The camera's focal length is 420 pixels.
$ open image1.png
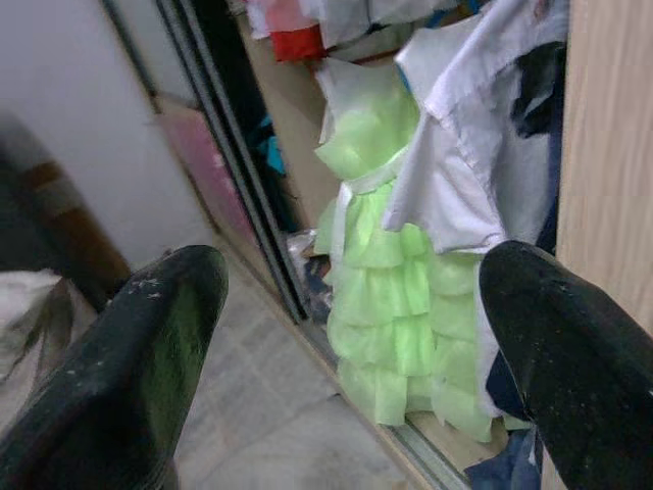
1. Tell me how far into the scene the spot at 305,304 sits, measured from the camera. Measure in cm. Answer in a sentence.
The z-distance from the camera to the spot at 305,304 is 109.2 cm.
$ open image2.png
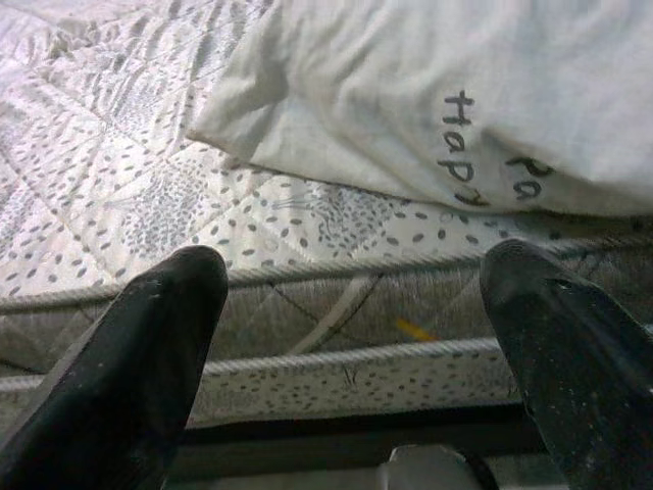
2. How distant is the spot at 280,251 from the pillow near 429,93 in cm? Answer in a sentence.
Between the pillow near 429,93 and the spot at 280,251, the distance is 13.1 cm.
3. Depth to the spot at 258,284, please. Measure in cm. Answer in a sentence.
The spot at 258,284 lies at roughly 26.6 cm from the camera.
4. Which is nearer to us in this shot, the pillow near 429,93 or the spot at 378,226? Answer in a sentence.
In the depth comparison of the pillow near 429,93 and the spot at 378,226, the closer one is the pillow near 429,93.
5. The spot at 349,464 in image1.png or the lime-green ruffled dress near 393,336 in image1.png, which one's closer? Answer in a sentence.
Of the lime-green ruffled dress near 393,336 in image1.png and the spot at 349,464 in image1.png, the one in front from the camera's view is the lime-green ruffled dress near 393,336 in image1.png.
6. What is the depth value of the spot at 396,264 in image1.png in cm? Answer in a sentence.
Relative to the camera, the spot at 396,264 in image1.png sits at a depth of 64.2 cm.
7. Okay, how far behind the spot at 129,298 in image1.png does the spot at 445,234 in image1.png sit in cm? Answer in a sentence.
How much farther the spot at 445,234 in image1.png is than the spot at 129,298 in image1.png from the camera: 44.1 cm.
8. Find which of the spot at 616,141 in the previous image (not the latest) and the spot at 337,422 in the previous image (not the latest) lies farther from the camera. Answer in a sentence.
Comparing the spot at 616,141 in the previous image (not the latest) with the spot at 337,422 in the previous image (not the latest), the object at greater depth is the spot at 337,422 in the previous image (not the latest).
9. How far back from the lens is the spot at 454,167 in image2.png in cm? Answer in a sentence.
The spot at 454,167 in image2.png sits 24.5 cm from the camera.
